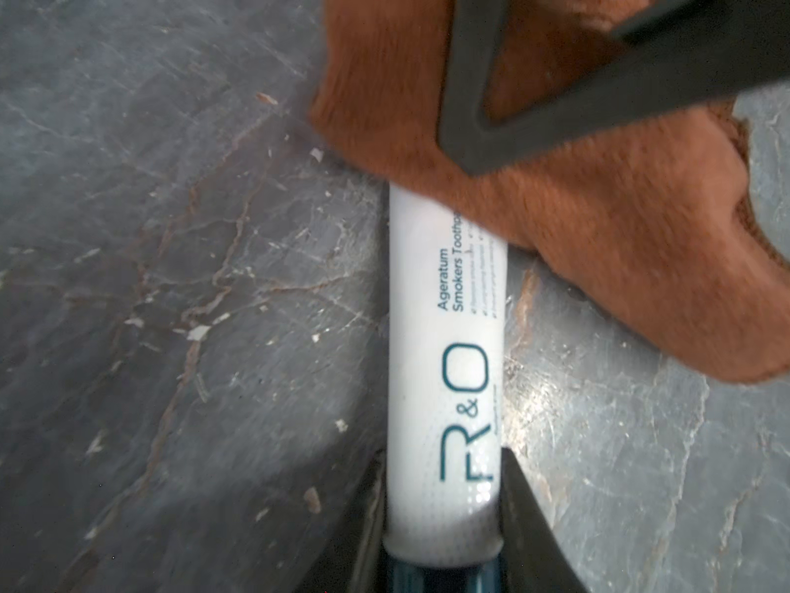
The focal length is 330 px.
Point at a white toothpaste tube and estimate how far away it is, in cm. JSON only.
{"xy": [449, 258], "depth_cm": 9.2}
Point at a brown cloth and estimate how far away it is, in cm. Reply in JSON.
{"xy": [630, 206], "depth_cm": 8.8}
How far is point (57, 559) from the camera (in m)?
0.077
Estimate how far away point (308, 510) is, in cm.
9.2
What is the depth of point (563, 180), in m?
0.092
